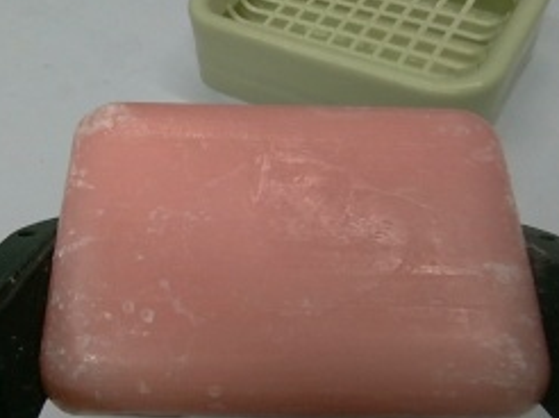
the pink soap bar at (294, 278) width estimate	5.0 centimeters.
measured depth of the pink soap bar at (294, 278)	7.3 centimeters.
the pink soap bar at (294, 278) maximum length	7.2 centimeters.
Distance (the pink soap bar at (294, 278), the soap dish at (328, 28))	15.3 centimeters.
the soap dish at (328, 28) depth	19.6 centimeters.
